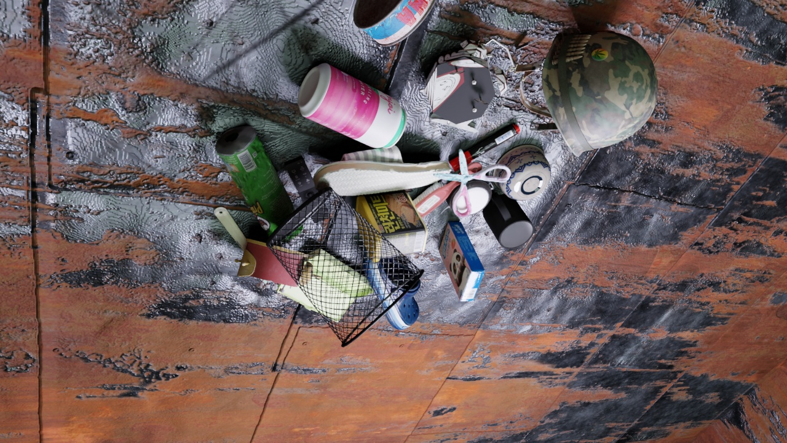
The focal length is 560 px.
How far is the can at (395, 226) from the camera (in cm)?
107.1
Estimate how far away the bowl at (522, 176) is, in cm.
113.2
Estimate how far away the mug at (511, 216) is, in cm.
117.1
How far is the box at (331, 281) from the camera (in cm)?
119.3
